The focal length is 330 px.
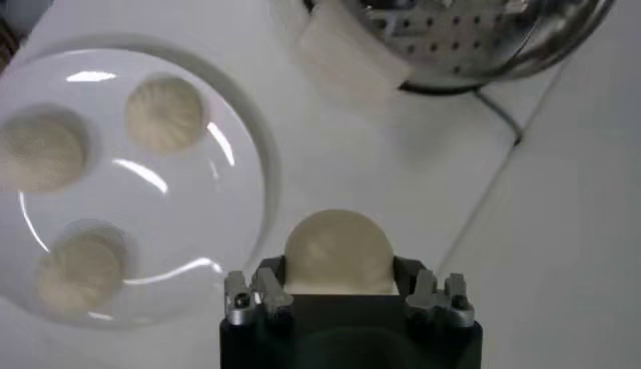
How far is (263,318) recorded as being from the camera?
0.487ft

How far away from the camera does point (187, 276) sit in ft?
1.372

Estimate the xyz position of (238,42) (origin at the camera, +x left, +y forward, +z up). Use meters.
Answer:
(0.105, 0.403, 0.176)

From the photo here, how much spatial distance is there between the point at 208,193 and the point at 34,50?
0.775 feet

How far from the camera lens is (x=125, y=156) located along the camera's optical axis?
0.383m

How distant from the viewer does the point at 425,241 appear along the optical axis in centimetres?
50.4

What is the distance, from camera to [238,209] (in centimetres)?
41.4

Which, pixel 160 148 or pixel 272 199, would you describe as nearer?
pixel 160 148

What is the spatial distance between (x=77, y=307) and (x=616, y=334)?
645mm

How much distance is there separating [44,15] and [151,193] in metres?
0.218

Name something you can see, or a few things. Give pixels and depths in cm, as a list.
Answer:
- baozi (339, 251): 22.5 cm

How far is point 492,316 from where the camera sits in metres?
0.408

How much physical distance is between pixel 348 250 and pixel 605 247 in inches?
16.04

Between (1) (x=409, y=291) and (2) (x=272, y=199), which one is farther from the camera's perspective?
(2) (x=272, y=199)

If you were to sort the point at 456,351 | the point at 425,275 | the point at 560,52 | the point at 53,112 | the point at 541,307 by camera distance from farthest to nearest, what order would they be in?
the point at 541,307, the point at 53,112, the point at 560,52, the point at 425,275, the point at 456,351

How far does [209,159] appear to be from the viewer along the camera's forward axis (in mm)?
403

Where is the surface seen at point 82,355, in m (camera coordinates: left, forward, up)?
(0.300, 0.404, -0.210)

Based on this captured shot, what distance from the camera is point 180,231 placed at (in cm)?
41.0
